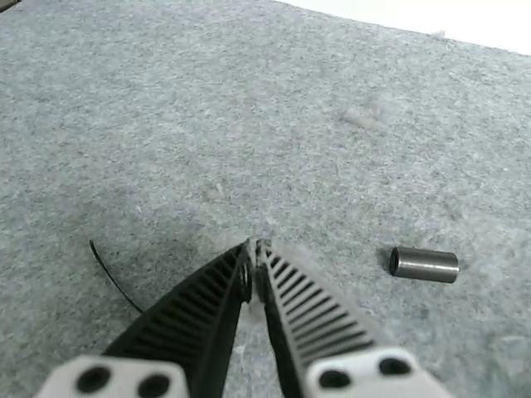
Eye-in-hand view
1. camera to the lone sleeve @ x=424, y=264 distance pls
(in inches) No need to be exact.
8 inches
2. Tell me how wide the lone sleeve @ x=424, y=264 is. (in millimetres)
17 millimetres
